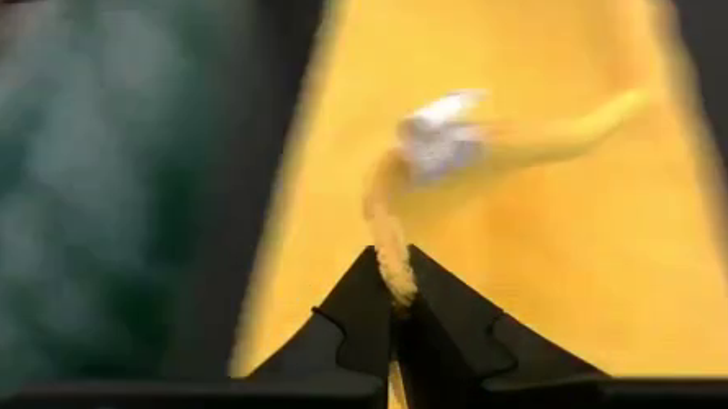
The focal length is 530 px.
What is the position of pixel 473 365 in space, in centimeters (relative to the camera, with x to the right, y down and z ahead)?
(1.2, 1.8, 6.3)

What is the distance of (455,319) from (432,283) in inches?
0.52

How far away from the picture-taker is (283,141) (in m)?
0.283

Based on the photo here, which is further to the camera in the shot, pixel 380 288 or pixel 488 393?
pixel 380 288

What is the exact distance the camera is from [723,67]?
280 mm

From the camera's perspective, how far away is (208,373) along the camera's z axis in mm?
218

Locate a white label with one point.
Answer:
(445, 136)

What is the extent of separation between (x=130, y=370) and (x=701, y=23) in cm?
34.6

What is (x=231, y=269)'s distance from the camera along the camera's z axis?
0.800ft

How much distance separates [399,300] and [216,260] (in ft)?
0.583

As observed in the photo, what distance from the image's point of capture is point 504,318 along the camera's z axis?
7.5 cm

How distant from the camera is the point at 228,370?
21.7 cm

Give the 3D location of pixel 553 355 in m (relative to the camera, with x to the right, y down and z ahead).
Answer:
(0.022, 0.018, 0.065)

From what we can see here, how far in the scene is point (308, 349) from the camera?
6.5 cm

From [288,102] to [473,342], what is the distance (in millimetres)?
250

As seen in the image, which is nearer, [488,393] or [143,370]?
[488,393]

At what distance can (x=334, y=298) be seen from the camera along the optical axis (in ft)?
0.265
